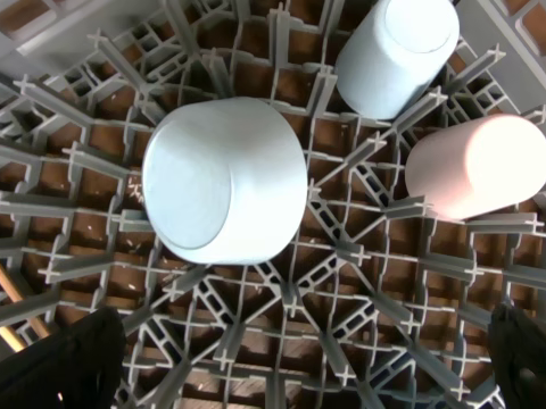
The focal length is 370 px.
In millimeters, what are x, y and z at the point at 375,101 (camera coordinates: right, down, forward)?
(81, -81, 285)

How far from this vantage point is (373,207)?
0.308 metres

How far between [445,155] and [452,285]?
0.451 feet

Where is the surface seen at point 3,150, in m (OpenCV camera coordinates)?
(-0.195, -0.039, 0.280)

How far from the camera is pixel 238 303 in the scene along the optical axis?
1.016ft

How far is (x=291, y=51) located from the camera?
12.78 inches

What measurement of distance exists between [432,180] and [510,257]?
4.83 inches

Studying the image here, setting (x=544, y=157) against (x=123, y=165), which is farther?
(x=123, y=165)

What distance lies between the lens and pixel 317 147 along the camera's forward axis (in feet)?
1.070

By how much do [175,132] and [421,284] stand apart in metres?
0.229

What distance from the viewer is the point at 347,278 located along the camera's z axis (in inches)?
12.24

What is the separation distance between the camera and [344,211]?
0.312 metres

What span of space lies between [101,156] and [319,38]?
0.210 m

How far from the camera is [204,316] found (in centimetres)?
30.7

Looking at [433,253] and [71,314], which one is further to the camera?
[71,314]

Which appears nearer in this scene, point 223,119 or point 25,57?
point 223,119

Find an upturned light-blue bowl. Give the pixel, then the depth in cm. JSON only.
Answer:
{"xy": [228, 175], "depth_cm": 20.7}

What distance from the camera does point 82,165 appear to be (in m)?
0.297
